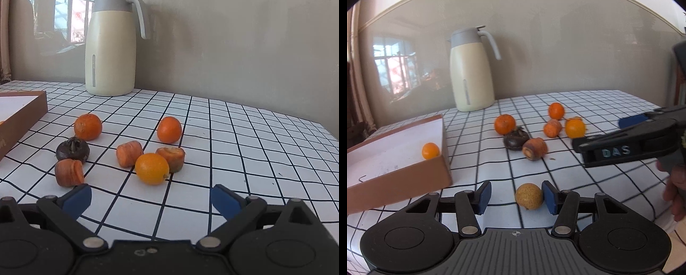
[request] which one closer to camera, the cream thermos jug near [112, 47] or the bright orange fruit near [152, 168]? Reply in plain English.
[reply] The bright orange fruit, I think.
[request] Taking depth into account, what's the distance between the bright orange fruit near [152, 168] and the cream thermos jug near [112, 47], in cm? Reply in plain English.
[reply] Best guess: 34.5 cm.
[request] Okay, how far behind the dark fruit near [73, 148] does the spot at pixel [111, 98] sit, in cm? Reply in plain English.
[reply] Depth difference is 25.3 cm.
